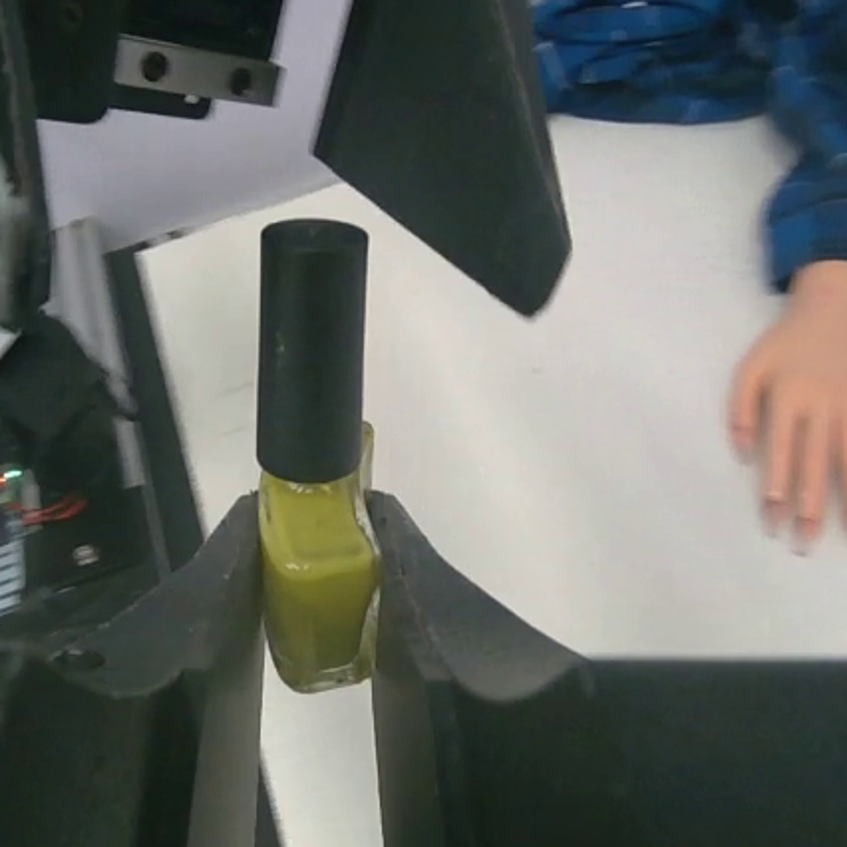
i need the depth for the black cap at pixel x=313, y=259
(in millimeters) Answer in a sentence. The depth of the black cap at pixel x=313, y=259 is 102 millimeters.
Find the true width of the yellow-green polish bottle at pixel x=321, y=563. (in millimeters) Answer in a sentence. To fit around the yellow-green polish bottle at pixel x=321, y=563, the fingers should spread 18 millimeters.
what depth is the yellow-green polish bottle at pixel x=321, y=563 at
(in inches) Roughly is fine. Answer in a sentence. The yellow-green polish bottle at pixel x=321, y=563 sits 4 inches from the camera.
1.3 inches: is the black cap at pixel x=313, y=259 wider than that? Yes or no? No.
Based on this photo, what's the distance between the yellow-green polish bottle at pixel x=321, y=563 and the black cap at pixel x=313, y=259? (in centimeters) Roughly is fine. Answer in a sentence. The straight-line distance between the yellow-green polish bottle at pixel x=321, y=563 and the black cap at pixel x=313, y=259 is 4 centimeters.
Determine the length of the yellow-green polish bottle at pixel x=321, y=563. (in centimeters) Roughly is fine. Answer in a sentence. The span of the yellow-green polish bottle at pixel x=321, y=563 along its longest direction is 7 centimeters.
